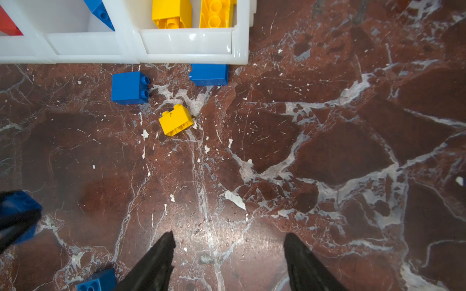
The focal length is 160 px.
Can you tell me if the yellow lego seen at (175, 120) is right or left of the blue brick seen at (101, 281) in this shot?
Answer: right
would sliding the blue lego seen at (130, 83) to the right take it further from the gripper? Answer yes or no.
Answer: no
On the screen, to get to the yellow lego seen at (175, 120), which vertical direction does the blue brick seen at (101, 281) need to take?
Answer: up
Which way, up or down in the image, would the blue brick seen at (101, 281) have to slide to end up at the blue lego seen at (130, 83)?
Answer: up
